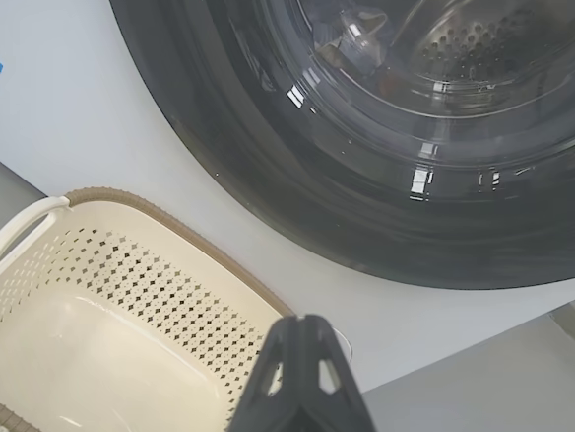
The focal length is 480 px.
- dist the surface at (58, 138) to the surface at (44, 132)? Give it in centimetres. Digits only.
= 1.4
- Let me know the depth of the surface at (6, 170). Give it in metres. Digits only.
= 0.522
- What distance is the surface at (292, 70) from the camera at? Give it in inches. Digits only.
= 14.1
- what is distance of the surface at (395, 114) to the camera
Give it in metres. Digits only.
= 0.379
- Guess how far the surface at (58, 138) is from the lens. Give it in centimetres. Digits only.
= 45.9
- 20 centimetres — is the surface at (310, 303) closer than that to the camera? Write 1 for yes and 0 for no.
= 0
